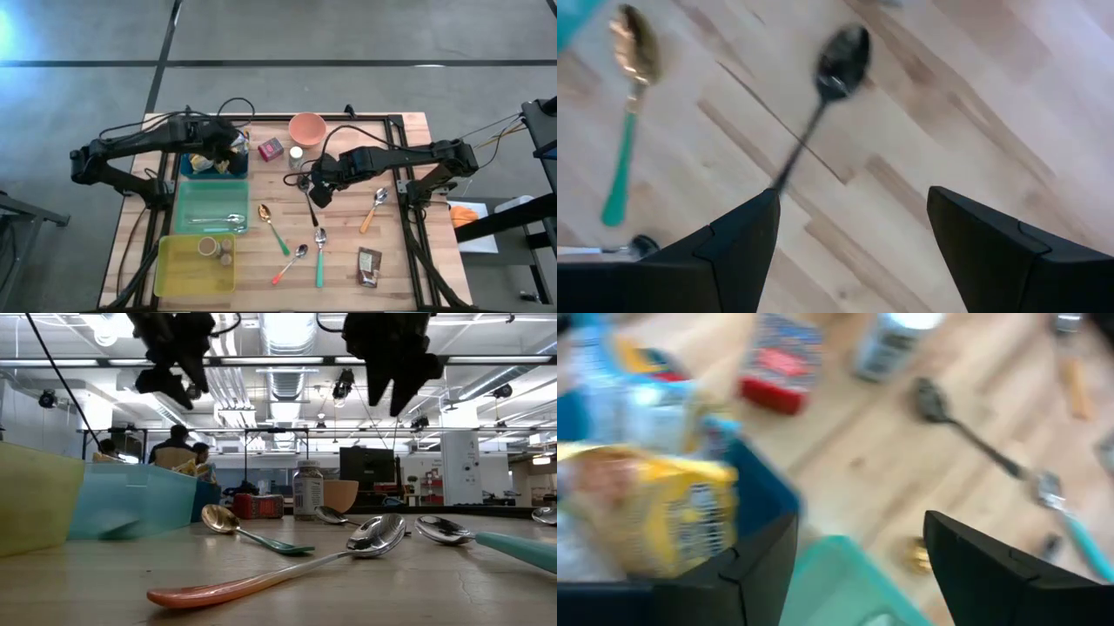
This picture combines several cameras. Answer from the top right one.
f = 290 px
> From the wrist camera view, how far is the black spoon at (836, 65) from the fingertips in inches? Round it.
6
